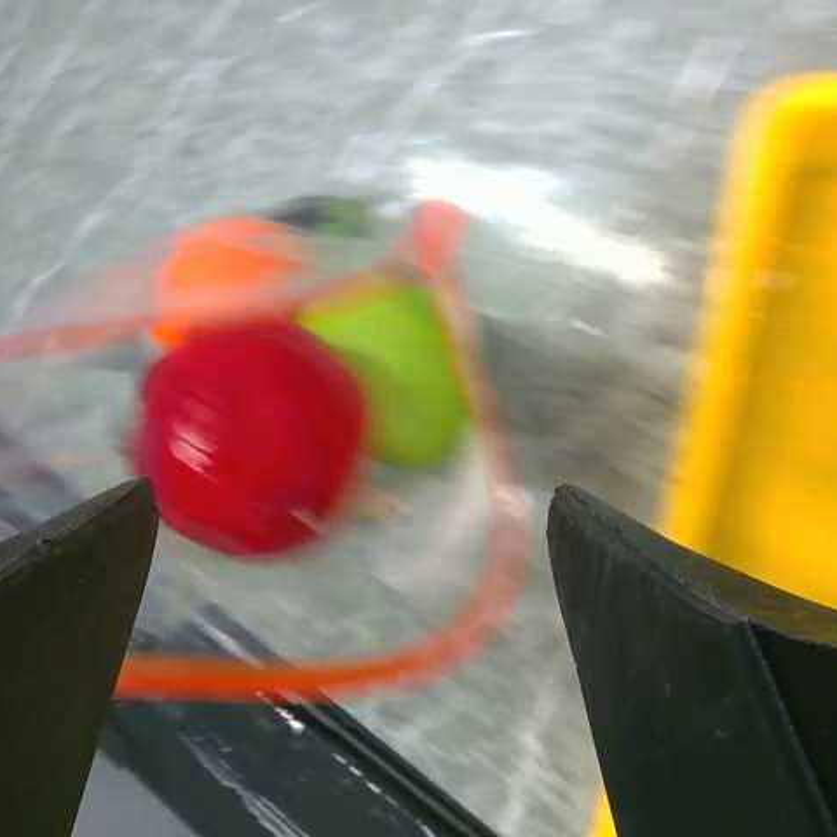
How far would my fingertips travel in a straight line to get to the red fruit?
4.6 centimeters
